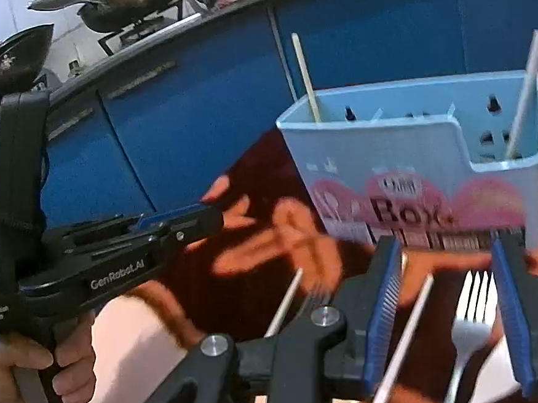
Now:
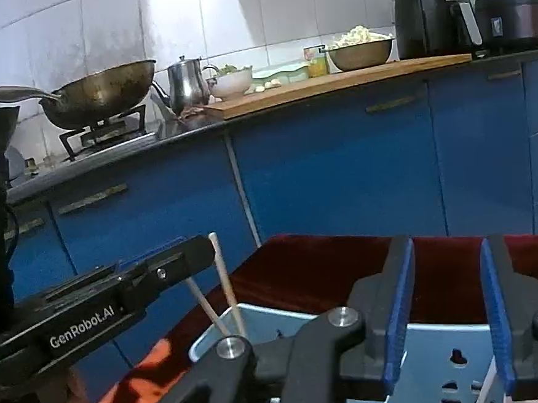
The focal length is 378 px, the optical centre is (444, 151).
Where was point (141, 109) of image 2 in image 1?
[178, 3]
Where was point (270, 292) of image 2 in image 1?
hidden
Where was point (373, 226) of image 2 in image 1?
hidden
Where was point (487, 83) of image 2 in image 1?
out of view
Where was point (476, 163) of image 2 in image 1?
[496, 37]
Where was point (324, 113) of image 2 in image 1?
out of view
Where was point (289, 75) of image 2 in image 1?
out of view
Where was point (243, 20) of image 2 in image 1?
out of view
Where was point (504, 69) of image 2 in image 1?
out of view
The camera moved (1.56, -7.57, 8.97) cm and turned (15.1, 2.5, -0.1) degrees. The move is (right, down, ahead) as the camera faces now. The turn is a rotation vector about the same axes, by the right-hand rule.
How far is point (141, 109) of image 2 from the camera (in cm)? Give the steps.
Match in image 1: (178, 3)
Lens distortion: too large to triangulate
Depth by eye ≈ 65.9 cm
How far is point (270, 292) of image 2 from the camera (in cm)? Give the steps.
Match in image 1: hidden, so can't triangulate
Depth by eye ≈ 40.0 cm
